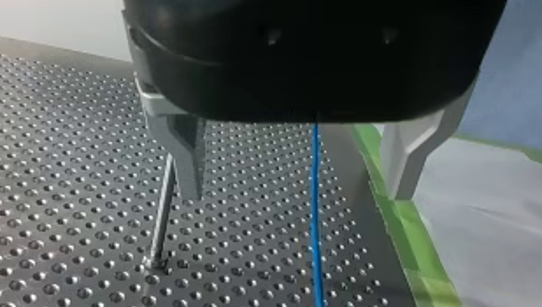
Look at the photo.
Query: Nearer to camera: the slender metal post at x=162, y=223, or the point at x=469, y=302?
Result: The slender metal post at x=162, y=223
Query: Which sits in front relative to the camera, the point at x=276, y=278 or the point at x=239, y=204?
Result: The point at x=276, y=278
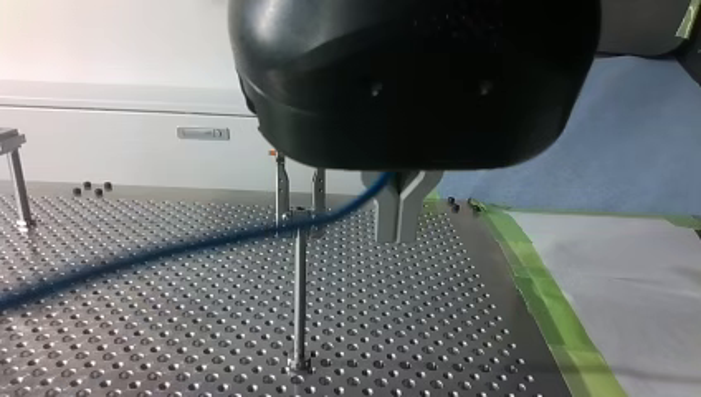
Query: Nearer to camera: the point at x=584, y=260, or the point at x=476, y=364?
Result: The point at x=476, y=364
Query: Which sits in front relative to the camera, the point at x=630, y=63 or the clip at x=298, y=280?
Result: The clip at x=298, y=280
